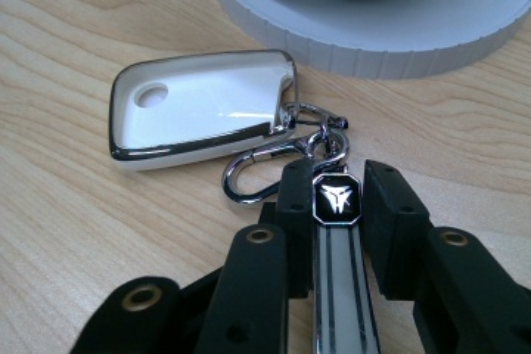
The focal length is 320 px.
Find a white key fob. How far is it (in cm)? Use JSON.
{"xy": [199, 108], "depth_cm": 11.6}
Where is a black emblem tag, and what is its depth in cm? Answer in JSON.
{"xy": [337, 201], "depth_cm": 9.6}
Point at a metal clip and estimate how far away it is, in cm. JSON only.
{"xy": [252, 176], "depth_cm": 11.7}
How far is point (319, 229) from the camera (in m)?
0.094
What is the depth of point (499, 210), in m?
0.113
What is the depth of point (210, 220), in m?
0.110
